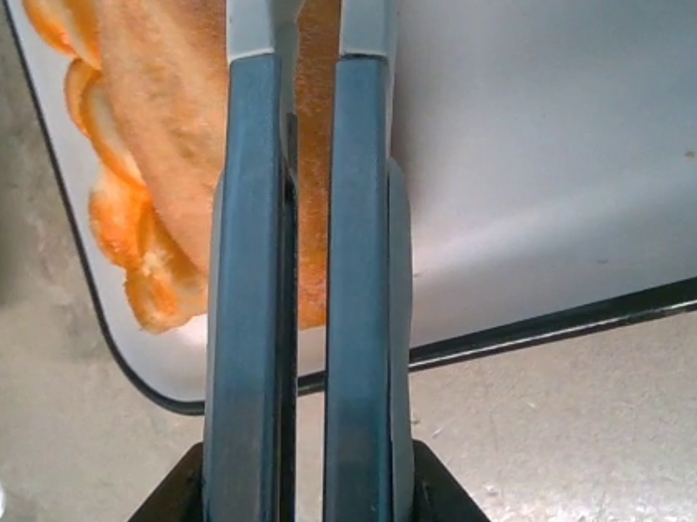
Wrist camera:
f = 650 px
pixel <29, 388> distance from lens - 31.7 centimetres.
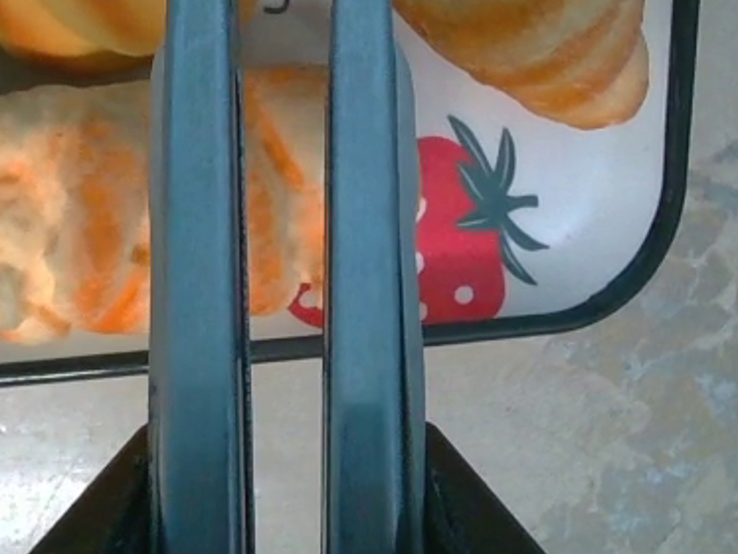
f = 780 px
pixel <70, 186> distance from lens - 15.2 centimetres.
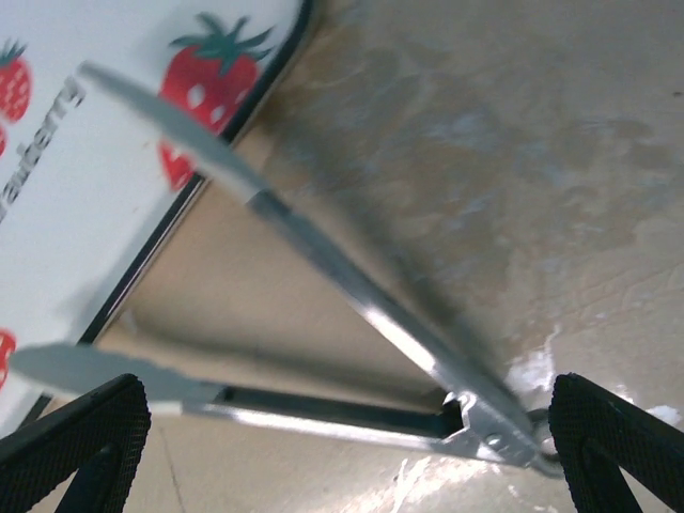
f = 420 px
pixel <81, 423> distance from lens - 7.3 centimetres.
